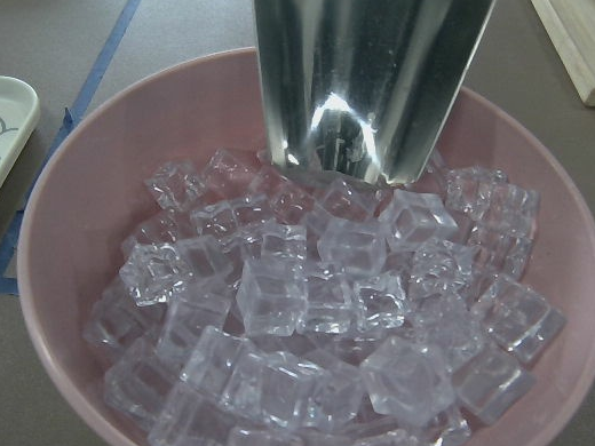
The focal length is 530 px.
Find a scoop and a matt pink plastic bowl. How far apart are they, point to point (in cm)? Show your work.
Scoop: pixel (365, 53), depth ≈ 22.5 cm
Matt pink plastic bowl: pixel (195, 109), depth ≈ 25.5 cm
Difference in the image plane ≈ 7.9 cm
Depth difference = 25.5 − 22.5 = 3.0 cm
Distance = √(difference in the image plane² + depth difference²) = √(7.9² + 3.0²) = 8.5 cm
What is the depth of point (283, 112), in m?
0.246
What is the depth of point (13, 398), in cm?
23.9
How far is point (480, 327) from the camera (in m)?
0.207
